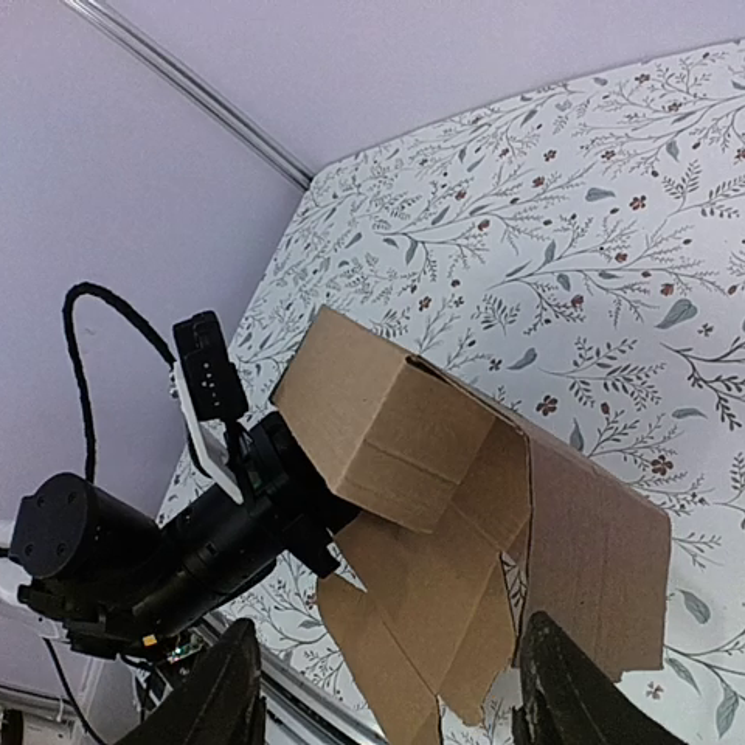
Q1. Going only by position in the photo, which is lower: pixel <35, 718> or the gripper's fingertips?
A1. pixel <35, 718>

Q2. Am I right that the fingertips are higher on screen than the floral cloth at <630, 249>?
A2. no

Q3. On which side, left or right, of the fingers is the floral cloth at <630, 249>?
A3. right

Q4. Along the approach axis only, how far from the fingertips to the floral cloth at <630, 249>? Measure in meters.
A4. 0.340 meters

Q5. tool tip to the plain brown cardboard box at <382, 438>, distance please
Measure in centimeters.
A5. 9.9 centimeters

